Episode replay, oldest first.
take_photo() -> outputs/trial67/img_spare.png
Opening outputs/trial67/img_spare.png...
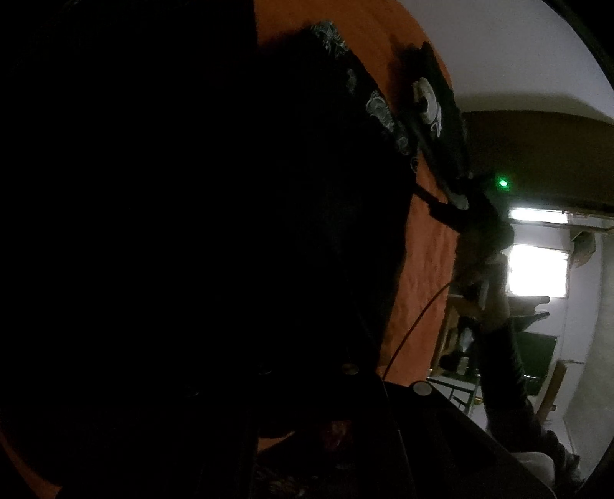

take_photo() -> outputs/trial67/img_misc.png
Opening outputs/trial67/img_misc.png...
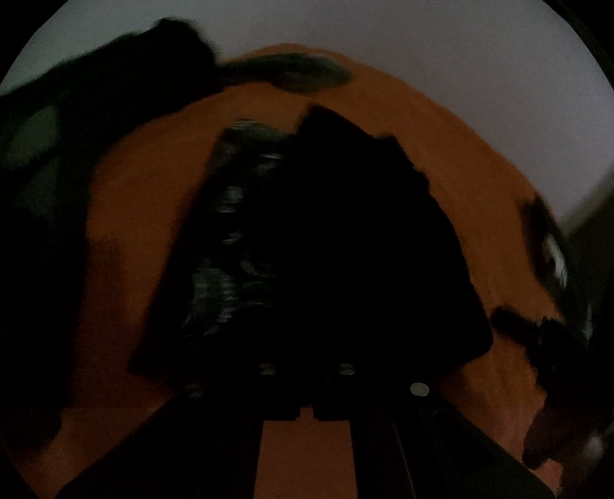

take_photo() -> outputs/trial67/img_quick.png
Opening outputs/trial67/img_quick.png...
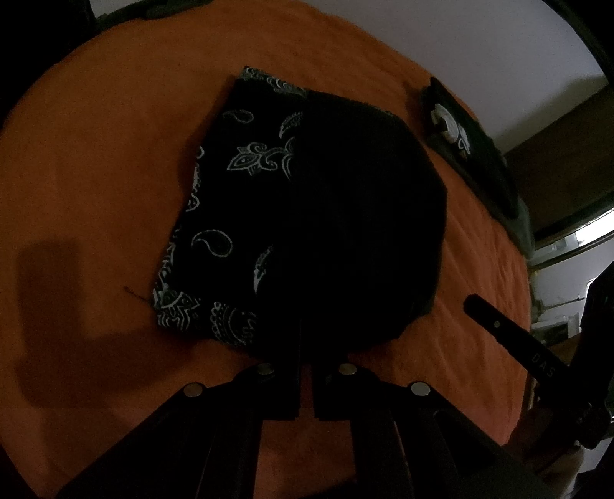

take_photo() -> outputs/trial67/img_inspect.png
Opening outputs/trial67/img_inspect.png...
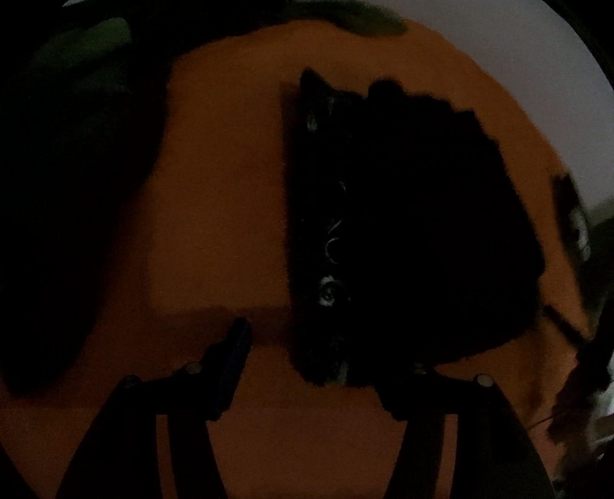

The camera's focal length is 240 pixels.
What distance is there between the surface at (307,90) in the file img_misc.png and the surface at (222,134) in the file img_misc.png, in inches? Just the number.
8.6

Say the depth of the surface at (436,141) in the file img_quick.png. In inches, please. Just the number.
14.4

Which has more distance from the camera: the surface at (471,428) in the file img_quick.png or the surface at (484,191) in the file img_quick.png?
surface at (484,191) in the file img_quick.png

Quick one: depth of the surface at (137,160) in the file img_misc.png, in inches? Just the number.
8.0

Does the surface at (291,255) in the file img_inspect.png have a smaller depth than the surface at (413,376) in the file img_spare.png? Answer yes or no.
Yes

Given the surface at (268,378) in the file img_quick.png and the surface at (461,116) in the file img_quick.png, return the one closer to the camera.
surface at (268,378) in the file img_quick.png

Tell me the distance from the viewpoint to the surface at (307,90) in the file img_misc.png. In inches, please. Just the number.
13.7

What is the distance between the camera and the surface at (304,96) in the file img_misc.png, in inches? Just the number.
13.2

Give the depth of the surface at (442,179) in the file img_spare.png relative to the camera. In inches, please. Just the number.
20.3

